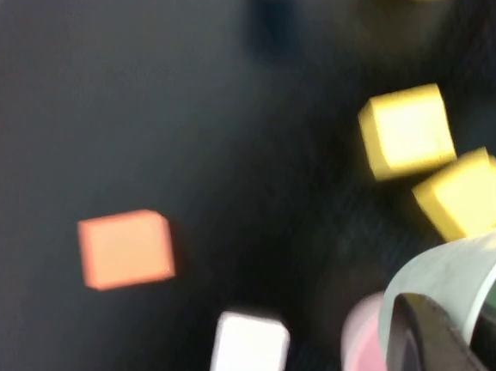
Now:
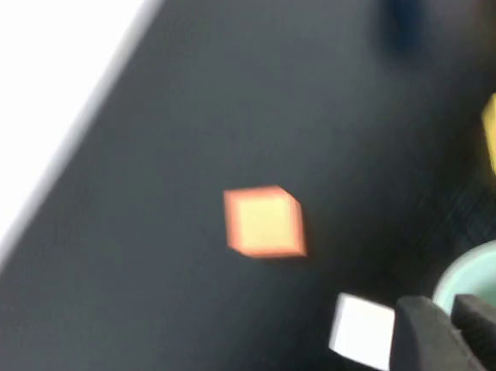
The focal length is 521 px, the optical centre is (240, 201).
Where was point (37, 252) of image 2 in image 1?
out of view
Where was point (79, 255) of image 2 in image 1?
out of view
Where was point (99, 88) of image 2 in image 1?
out of view
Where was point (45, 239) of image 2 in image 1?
out of view
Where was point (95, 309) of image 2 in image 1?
out of view
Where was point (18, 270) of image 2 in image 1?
out of view
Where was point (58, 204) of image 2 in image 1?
out of view
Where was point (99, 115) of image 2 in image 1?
out of view
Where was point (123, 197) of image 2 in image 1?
out of view
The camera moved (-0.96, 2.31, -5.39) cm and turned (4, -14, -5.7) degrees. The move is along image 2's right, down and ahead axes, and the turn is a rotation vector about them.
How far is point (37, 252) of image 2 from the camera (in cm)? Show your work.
In image 1: out of view, so can't triangulate
Depth by eye: about 44.1 cm
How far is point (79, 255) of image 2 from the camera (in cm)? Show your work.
In image 1: out of view, so can't triangulate
Depth by eye: about 42.9 cm
